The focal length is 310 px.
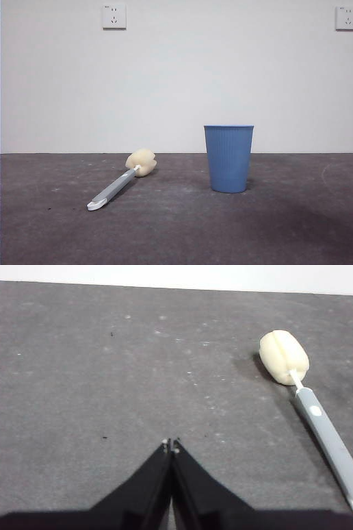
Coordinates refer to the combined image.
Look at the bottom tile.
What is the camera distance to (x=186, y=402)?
361 millimetres

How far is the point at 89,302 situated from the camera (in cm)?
60.2

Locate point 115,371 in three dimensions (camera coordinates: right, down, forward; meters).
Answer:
(-0.079, -0.033, 0.400)

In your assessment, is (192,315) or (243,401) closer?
(243,401)

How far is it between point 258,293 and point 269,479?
0.590 meters

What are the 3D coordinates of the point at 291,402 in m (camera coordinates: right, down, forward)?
(0.140, 0.007, 0.383)

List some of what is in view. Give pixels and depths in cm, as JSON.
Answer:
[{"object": "brush", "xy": [319, 419], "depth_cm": 33.2}]

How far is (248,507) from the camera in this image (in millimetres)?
81

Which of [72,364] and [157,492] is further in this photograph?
[72,364]

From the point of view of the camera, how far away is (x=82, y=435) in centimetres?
30.0

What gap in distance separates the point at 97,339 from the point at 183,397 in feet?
0.625

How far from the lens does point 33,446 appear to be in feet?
0.927

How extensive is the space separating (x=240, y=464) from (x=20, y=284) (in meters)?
0.611

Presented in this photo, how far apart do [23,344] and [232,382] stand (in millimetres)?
298

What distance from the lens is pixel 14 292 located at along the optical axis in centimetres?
60.8

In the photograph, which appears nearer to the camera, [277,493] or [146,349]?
[277,493]

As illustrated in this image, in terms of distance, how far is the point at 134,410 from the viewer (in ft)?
1.112

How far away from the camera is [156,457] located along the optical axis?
11.4 cm
